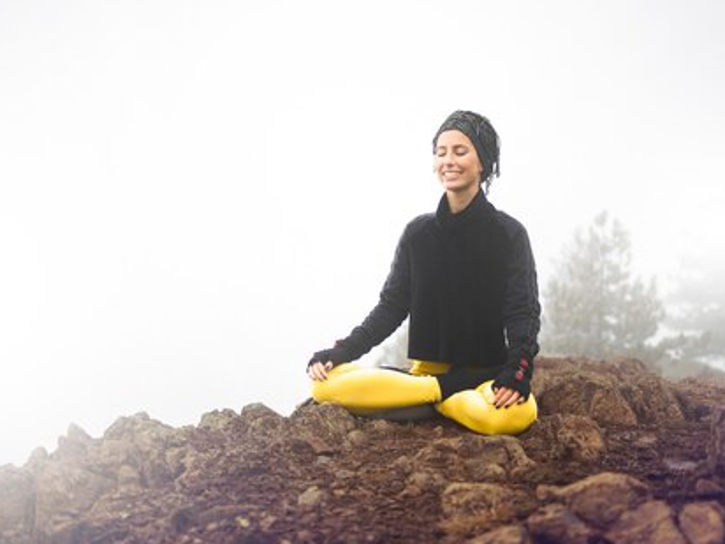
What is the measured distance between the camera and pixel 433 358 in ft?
15.3

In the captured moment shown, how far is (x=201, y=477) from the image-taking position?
3.59m

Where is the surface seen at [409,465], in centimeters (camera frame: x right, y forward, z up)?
(25, 345, -106)

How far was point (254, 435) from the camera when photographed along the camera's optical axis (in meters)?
4.32

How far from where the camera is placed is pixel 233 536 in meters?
2.84

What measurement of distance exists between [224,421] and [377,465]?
1663 mm

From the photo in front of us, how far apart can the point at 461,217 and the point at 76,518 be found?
9.90 ft

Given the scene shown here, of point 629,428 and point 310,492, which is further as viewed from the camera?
point 629,428

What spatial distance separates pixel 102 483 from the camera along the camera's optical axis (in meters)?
3.82

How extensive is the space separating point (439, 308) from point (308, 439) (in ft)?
4.35

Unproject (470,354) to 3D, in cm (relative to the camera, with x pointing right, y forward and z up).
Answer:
(77, 453, -59)

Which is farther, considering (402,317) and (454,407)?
(402,317)

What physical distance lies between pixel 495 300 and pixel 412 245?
0.74m

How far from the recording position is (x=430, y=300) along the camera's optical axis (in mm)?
4627

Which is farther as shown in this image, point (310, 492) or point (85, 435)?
point (85, 435)

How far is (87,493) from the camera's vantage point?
370 centimetres

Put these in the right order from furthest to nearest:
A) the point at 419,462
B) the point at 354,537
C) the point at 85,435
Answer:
the point at 85,435 > the point at 419,462 > the point at 354,537

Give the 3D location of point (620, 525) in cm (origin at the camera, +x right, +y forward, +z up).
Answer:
(98, 239, -96)

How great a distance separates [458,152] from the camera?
4.31 metres

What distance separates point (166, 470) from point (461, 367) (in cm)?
211

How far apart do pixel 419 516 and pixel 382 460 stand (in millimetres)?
797

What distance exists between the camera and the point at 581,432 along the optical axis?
370 centimetres

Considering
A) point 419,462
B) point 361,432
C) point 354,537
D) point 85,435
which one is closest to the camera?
point 354,537
